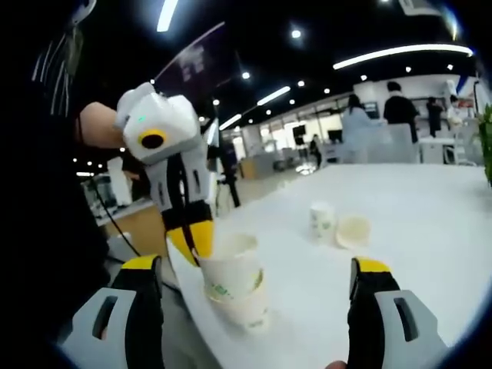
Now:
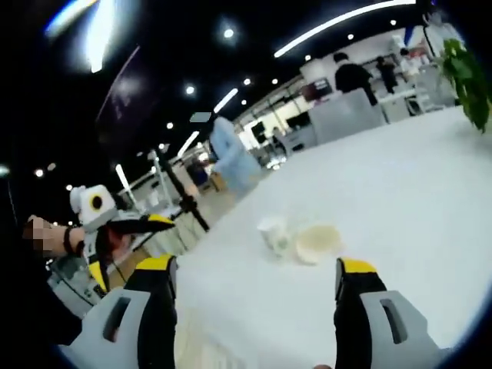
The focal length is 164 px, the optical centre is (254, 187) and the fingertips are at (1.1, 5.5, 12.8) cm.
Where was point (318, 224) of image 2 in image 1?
[359, 217]
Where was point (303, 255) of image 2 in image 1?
[340, 240]
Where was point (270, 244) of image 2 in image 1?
[315, 223]
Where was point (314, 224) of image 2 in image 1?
[355, 216]
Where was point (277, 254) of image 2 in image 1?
[319, 234]
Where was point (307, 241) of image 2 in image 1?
[346, 229]
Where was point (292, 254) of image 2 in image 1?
[331, 236]
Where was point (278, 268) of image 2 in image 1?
[316, 246]
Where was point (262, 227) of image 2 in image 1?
[314, 207]
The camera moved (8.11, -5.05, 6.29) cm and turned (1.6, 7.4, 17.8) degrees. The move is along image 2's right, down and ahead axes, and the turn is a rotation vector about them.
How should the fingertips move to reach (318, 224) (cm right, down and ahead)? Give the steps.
In image 1: (359, 217)
Lens distortion: too large to triangulate
Depth by eye ≈ 22.8 cm
Right of the camera ≈ 9.7 cm
Down from the camera ≈ 5.7 cm
Offset = (right, down, depth) - fingertips = (9.7, 5.7, 22.8) - (1.1, 5.5, 12.8) = (8.6, 0.2, 10.0) cm
Is that point where the fingertips would close? no
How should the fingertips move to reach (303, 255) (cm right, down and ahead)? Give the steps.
In image 1: (340, 240)
Lens distortion: too large to triangulate
Depth by eye ≈ 23.8 cm
Right of the camera ≈ 7.9 cm
Down from the camera ≈ 11.0 cm
Offset = (right, down, depth) - fingertips = (7.9, 11.0, 23.8) - (1.1, 5.5, 12.8) = (6.8, 5.5, 11.0) cm
Is that point where the fingertips would close? no
